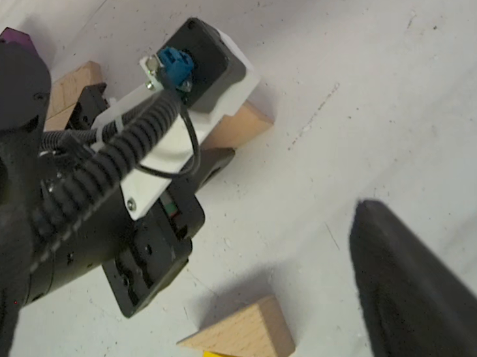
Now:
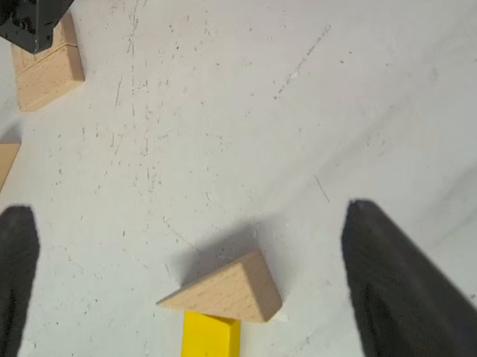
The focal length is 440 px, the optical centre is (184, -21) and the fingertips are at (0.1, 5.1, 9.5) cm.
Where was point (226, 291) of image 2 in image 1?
[243, 332]
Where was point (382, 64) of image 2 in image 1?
[386, 120]
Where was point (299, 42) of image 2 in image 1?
[311, 98]
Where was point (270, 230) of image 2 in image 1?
[284, 276]
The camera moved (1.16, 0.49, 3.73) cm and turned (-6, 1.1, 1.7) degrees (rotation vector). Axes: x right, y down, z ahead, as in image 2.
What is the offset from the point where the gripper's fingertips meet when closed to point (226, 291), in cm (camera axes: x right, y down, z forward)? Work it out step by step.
Same point in image 1: (243, 332)
Lens distortion: small, but non-square pixels can throw off triangulation
Depth by eye: about 23.7 cm
Right of the camera: about 2.3 cm
Down from the camera: about 15.7 cm
Offset = (right, down, depth) - fingertips = (2.3, 15.7, 23.7) - (0.1, 5.1, 9.5) = (2.2, 10.6, 14.2) cm
Would closing now pinch that exact spot? no
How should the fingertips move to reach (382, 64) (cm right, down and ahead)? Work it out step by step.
Same point in image 1: (386, 120)
Lens distortion: small
Corrected for the turn = (386, 120) rotated by (6, -1.1, -1.7) degrees = (374, 64)
Shift in x = 374 - 382 = -8 px, too small to triangulate
Depth by eye: about 25.4 cm
Right of the camera: about 11.4 cm
Down from the camera: about 4.6 cm
Offset = (right, down, depth) - fingertips = (11.4, 4.6, 25.4) - (0.1, 5.1, 9.5) = (11.3, -0.5, 15.9) cm
Would closing now pinch that exact spot? no
